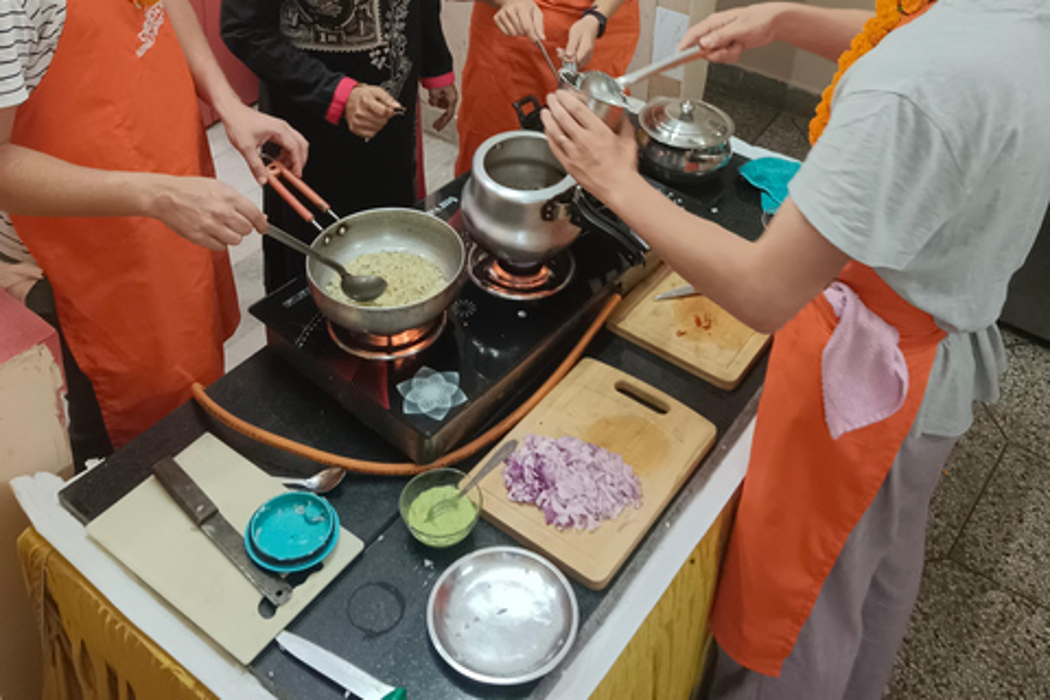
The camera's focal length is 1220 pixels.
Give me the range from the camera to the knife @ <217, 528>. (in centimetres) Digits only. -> 162.2
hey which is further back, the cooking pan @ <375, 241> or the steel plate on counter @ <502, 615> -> cooking pan
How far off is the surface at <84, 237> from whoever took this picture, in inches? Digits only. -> 73.2
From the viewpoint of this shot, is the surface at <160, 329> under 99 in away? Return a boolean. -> True
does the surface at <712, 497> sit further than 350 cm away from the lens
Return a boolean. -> False
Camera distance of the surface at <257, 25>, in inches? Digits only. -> 89.2
